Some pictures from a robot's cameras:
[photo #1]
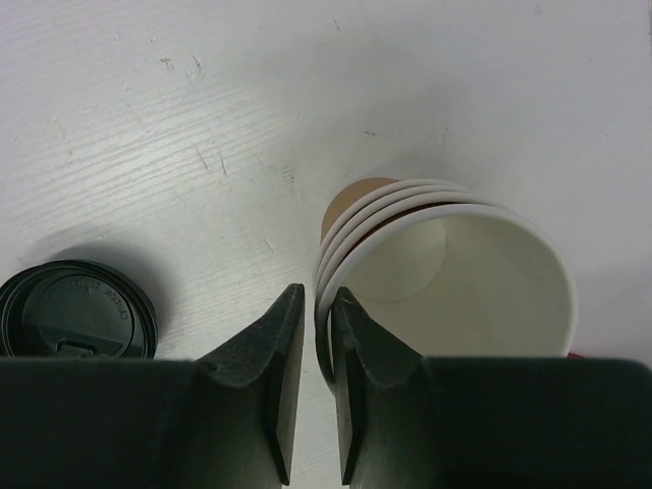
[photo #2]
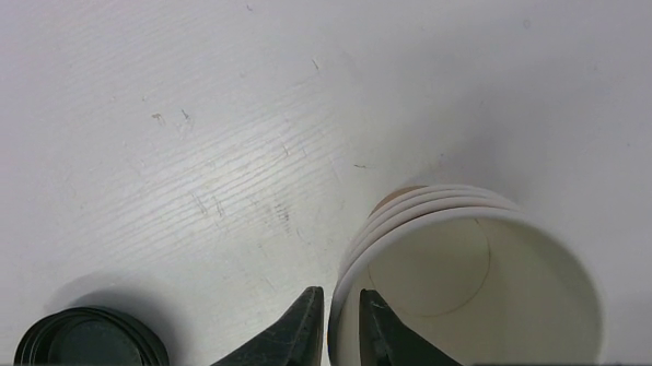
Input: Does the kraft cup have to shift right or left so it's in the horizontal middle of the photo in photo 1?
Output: left
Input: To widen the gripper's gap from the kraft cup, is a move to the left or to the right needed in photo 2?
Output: left
